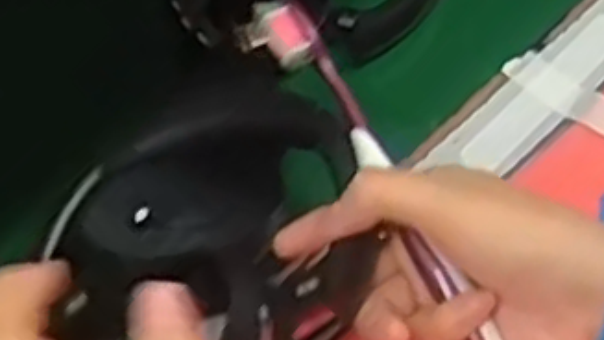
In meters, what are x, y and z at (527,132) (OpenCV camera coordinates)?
(0.110, -0.019, 0.536)

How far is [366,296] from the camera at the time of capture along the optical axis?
42.0 cm

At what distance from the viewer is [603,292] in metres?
0.39

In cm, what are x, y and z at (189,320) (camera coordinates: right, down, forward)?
(-3.5, 4.8, 35.4)

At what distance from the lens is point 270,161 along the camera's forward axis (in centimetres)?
51.4

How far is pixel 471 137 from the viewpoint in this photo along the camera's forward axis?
54.1cm

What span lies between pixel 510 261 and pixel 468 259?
1.8cm

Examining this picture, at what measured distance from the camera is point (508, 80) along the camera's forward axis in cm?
54.9

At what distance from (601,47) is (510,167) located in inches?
3.21

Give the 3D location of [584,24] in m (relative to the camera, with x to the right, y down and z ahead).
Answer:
(0.144, -0.074, 0.562)

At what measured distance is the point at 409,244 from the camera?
1.404 ft

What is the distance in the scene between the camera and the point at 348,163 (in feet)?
1.46

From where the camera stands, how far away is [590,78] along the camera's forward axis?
54.4cm

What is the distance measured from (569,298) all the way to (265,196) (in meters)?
0.17

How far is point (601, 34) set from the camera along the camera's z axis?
56.0 centimetres
